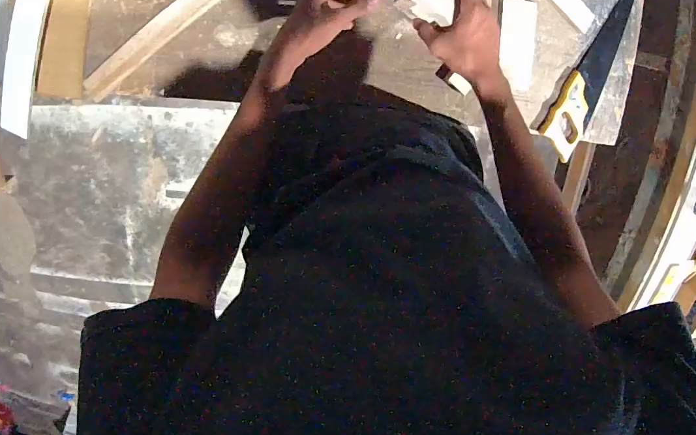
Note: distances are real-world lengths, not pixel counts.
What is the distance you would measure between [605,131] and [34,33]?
1010mm

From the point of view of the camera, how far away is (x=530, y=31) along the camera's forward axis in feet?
1.84

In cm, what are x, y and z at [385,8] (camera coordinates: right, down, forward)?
(5.6, -29.9, 52.4)

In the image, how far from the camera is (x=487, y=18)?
1.349 ft

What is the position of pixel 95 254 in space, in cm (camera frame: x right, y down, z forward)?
(-97.4, 18.0, 135.0)

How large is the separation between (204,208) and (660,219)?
1.26m

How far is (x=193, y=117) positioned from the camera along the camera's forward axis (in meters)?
1.24

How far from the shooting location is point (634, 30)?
59.0 cm

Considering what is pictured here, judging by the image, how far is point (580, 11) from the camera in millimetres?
559

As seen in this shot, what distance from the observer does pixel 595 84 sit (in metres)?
0.63

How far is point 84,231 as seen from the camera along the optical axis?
131.0 centimetres

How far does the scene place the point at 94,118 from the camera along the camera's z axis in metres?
1.09

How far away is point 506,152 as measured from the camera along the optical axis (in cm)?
41.3

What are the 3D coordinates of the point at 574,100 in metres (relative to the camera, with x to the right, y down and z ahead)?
(0.407, -0.193, 0.617)

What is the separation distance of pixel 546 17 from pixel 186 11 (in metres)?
0.58
